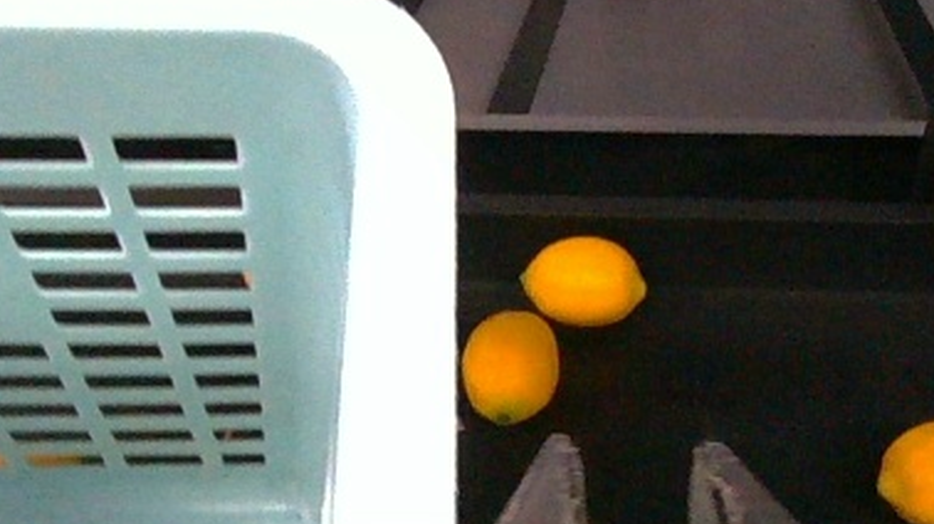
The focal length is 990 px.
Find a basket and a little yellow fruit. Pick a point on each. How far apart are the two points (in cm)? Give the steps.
Basket: pixel (107, 228), depth ≈ 23.1 cm
Little yellow fruit: pixel (512, 352), depth ≈ 66.7 cm
Gap in the image plane ≈ 10.7 cm
Depth gap = 66.7 - 23.1 = 43.6 cm
Distance = sqrt(gap in the image plane^2 + depth gap^2) = sqrt(10.7^2 + 43.6^2) = 44.9 cm
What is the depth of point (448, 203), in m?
0.17
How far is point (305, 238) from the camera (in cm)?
23.5
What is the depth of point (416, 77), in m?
0.19
